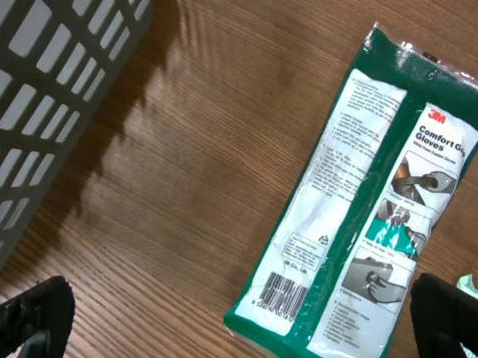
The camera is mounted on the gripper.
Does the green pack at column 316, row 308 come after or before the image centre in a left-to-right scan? after
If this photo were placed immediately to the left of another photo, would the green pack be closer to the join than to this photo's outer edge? yes
